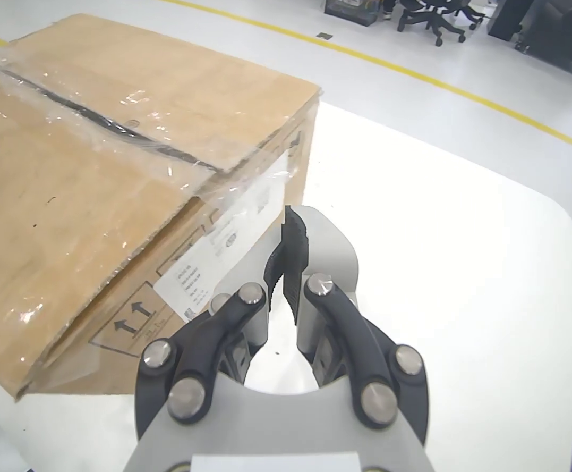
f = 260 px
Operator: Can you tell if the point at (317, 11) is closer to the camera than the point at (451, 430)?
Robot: no
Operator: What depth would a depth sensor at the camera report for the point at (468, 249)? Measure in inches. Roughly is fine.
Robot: 12 in
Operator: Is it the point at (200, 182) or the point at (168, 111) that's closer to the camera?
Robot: the point at (200, 182)
